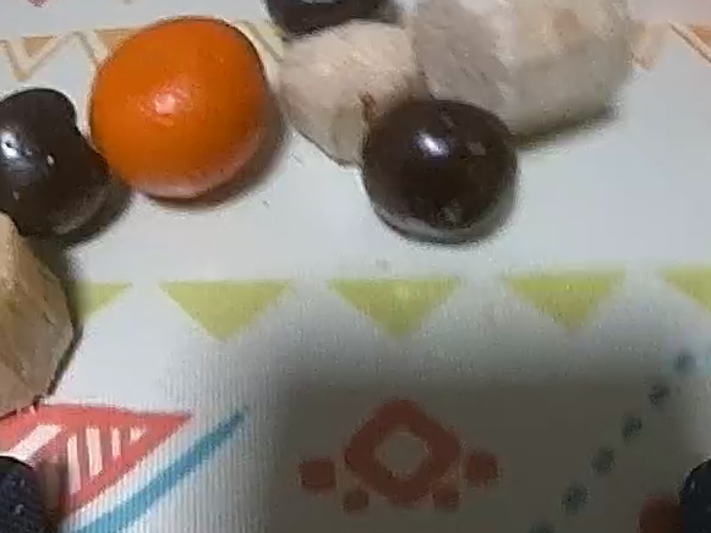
| the tangerine located at (176,109) width, estimated | 33 millimetres |
